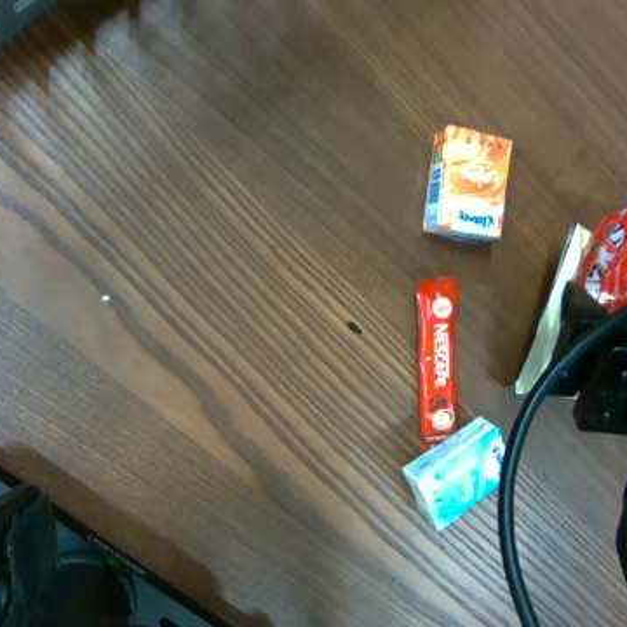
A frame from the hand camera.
[request] Side offset from my fingertips to the red stick pack at column 438, row 289 (millimeters)?
[reply] 74 millimetres to the right.
[request] In gripper-forward terms, how far away is the red stick pack at column 438, row 289 from the tips (millimeters)?
[reply] 308 millimetres.
